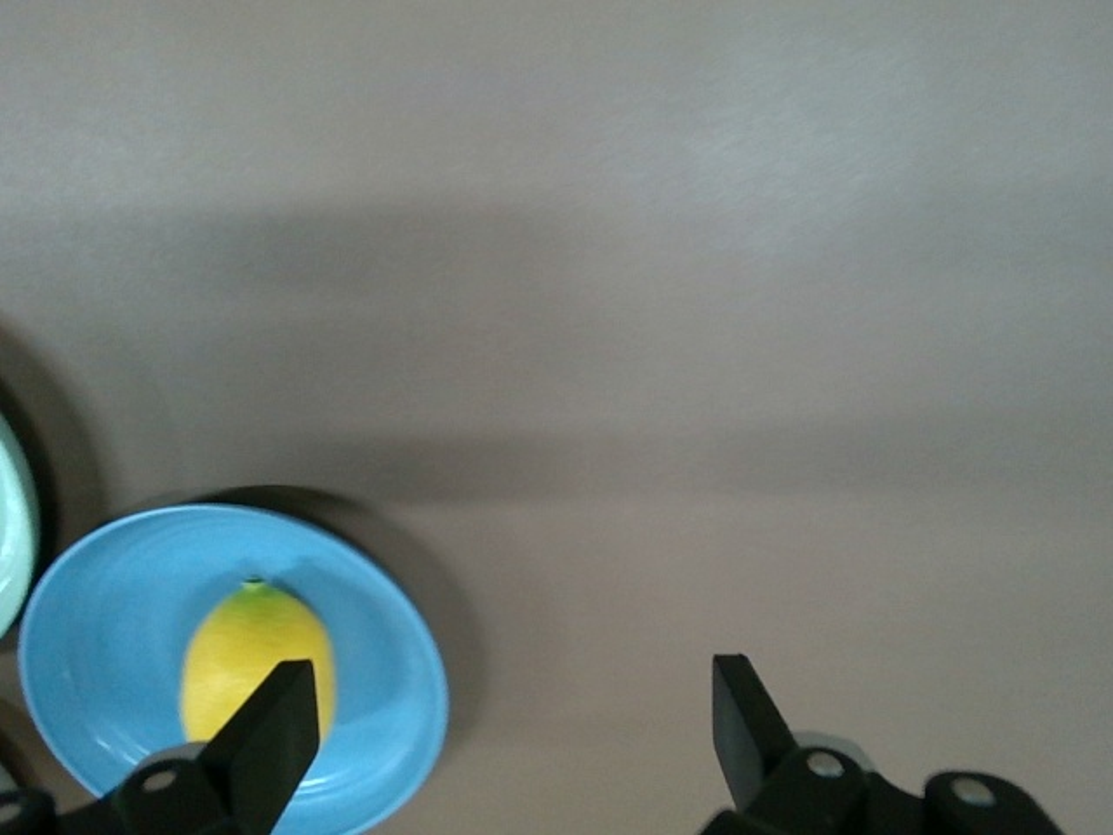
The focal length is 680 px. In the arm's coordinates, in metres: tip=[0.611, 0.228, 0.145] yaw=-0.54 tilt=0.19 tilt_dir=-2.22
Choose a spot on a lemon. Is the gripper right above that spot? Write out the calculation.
Lemon: pixel (261, 627)
Where the gripper would land: (539, 451)
Error right in the picture ≈ -0.119 m
Error up in the picture ≈ -0.063 m
Picture right, in the arm's axes = (cos(yaw), sin(yaw)) = (cos(-0.54), sin(-0.54)) = (0.858, -0.514)
Picture up, in the arm's axes = (-sin(yaw), cos(yaw)) = (0.514, 0.858)
Move = error right × picture right + error up × picture up = -0.119 × (0.858, -0.514) + (-0.063) × (0.514, 0.858) = (-0.134, 0.007) m
Target = tip + move = (0.611, 0.228) + (-0.134, 0.007) = (0.477, 0.235) m
Distance to move = √((-0.134)² + 0.007²) = 0.134 m
Lined up (within 0.02 m)? 0.134 ≥ 0.02, so no
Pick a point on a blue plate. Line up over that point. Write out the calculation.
Blue plate: pixel (113, 616)
Where the gripper would land: (539, 451)
Error right in the picture ≈ -0.206 m
Error up in the picture ≈ -0.078 m
Picture right, in the arm's axes = (cos(yaw), sin(yaw)) = (cos(-0.54), sin(-0.54)) = (0.858, -0.514)
Picture up, in the arm's axes = (-sin(yaw), cos(yaw)) = (0.514, 0.858)
Move = error right × picture right + error up × picture up = -0.206 × (0.858, -0.514) + (-0.078) × (0.514, 0.858) = (-0.217, 0.039) m
Target = tip + move = (0.611, 0.228) + (-0.217, 0.039) = (0.394, 0.267) m
Distance to move = √((-0.217)² + 0.039²) = 0.220 m
Lined up to begin with (within 0.02 m)? 0.220 ≥ 0.02, so no
